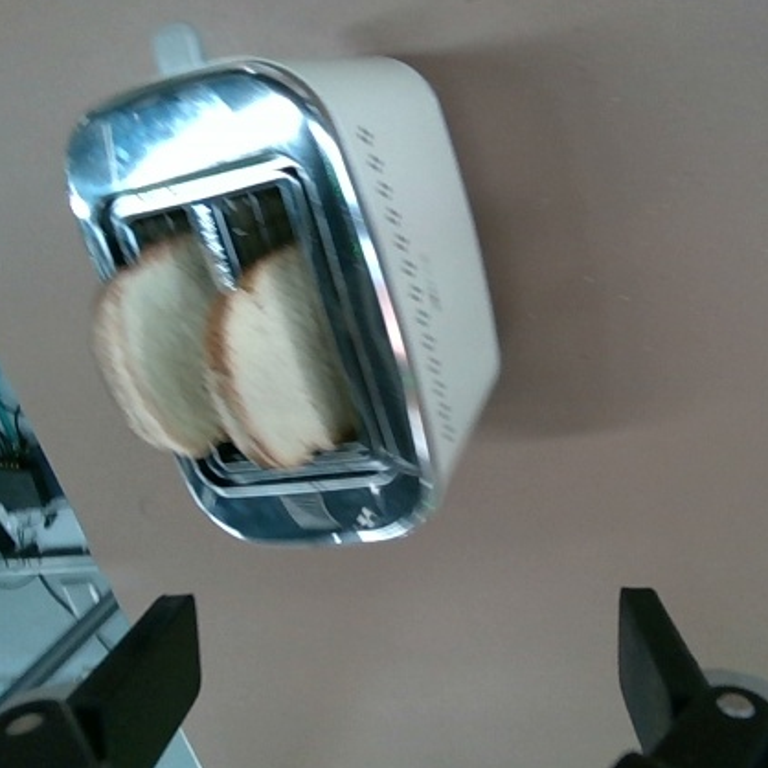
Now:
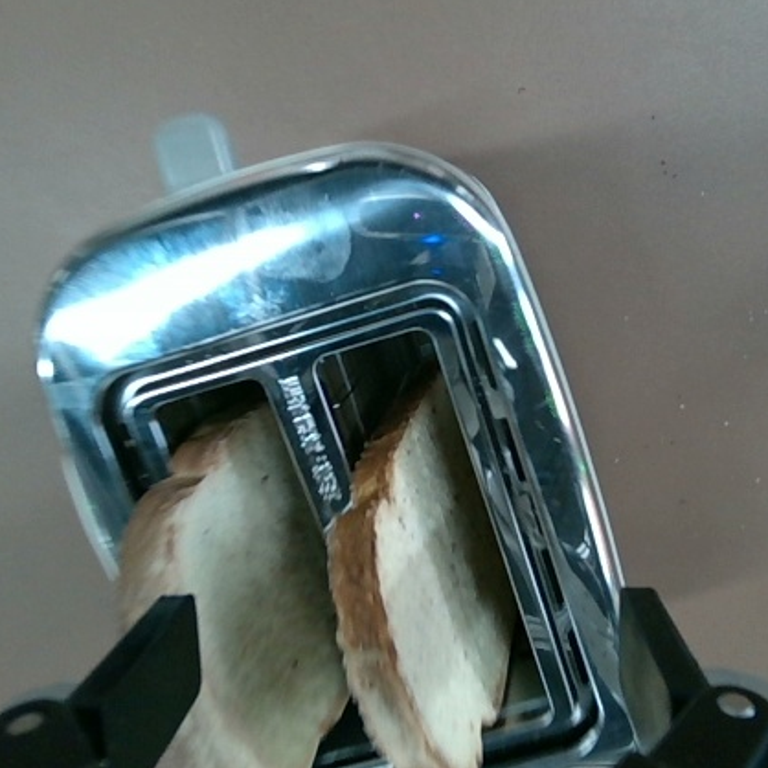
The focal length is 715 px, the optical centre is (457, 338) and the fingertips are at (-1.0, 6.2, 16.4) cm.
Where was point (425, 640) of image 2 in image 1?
[269, 381]
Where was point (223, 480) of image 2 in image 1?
[165, 269]
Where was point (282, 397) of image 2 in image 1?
[198, 221]
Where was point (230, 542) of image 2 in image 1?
[166, 308]
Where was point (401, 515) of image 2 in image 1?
[261, 302]
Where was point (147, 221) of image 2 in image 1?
[120, 103]
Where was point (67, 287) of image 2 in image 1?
[78, 140]
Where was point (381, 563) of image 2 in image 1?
[232, 325]
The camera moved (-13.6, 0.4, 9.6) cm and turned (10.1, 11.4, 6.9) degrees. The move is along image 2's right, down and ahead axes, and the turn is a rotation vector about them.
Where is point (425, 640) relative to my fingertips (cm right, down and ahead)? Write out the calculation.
In image 1: (269, 381)
Lens distortion: small
Without the rotation = (269, 381) rotated by (-10.1, -11.4, -6.9) degrees = (113, 553)
Parallax in x = 113 - 425 = -312 px
Pixels from centre = 113 - 457 = -344 px
Depth = (focal length × move right - pixels from centre × move ahead) / parallax = (715 × (-13.6) - (-344) × 9.6) / (-312) = (-9724 - (-3302.4)) / (-312) = -6421.6 / (-312) = 20.6 cm
Right of the camera = (x - centre x) × depth / focal length = (425 - 457) × 20.6 / 715 = -0.9 cm
Down from the camera = (y - centre y) × depth / focal length = (640 - 338) × 20.6 / 715 = 8.7 cm
Offset = (right, down, depth) - fingertips = (-0.9, 8.7, 20.6) - (-1.0, 6.2, 16.4) = (0.1, 2.5, 4.2) cm
Would the fingertips close on that exact spot? no
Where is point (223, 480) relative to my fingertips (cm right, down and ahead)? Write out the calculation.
In image 1: (165, 269)
Lens distortion: small
Without the rotation = (165, 269) rotated by (-10.1, -11.4, -6.9) degrees = (-19, 444)
Parallax in x = -19 - 223 = -242 px
Pixels from centre = -19 - 457 = -476 px
Depth = (focal length × move right - pixels from centre × move ahead) / parallax = (715 × (-13.6) - (-476) × 9.6) / (-242) = (-9724 - (-4569.6)) / (-242) = -5154.4 / (-242) = 21.3 cm
Right of the camera = (x - centre x) × depth / focal length = (223 - 457) × 21.3 / 715 = -7.0 cm
Down from the camera = (y - centre y) × depth / focal length = (480 - 338) × 21.3 / 715 = 4.2 cm
Offset = (right, down, depth) - fingertips = (-7.0, 4.2, 21.3) - (-1.0, 6.2, 16.4) = (-6.0, -2.0, 4.9) cm
Would the fingertips close on that exact spot? no
